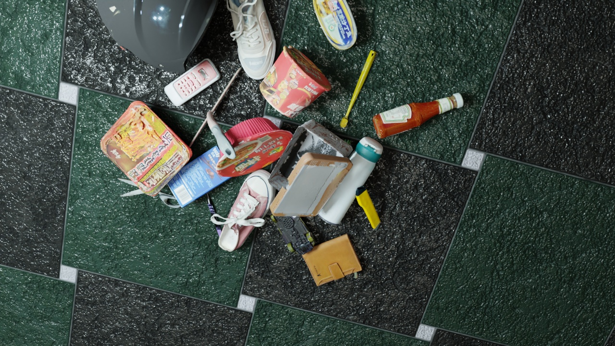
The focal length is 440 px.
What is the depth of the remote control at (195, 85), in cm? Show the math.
Opposite edges: (168, 98), (215, 66)
Physical size across the view ~ 13.4 cm
Size in the image = sqrt((215 - 168)**2 + (98 - 66)**2) = 57 px
Distance = focal length * physical size / size in the image = 440 * 13.4 / 57 = 103.4 cm
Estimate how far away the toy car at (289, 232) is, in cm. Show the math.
Opposite edges: (270, 216), (312, 249)
Physical size across the view ~ 13.6 cm
Size in the image = sqrt((312 - 270)**2 + (249 - 216)**2) = 53 px
Distance = focal length * physical size / size in the image = 440 * 13.6 / 53 = 112.9 cm
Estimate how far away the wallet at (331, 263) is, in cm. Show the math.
Opposite edges: (308, 269), (354, 252)
Physical size across the view ~ 12.9 cm
Size in the image = sqrt((354 - 308)**2 + (269 - 252)**2) = 49 px
Distance = focal length * physical size / size in the image = 440 * 12.9 / 49 = 115.8 cm
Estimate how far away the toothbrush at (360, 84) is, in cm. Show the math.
Opposite edges: (373, 50), (342, 128)
Physical size across the view ~ 19.6 cm
Size in the image = sqrt((373 - 342)**2 + (128 - 50)**2) = 84 px
Distance = focal length * physical size / size in the image = 440 * 19.6 / 84 = 102.7 cm
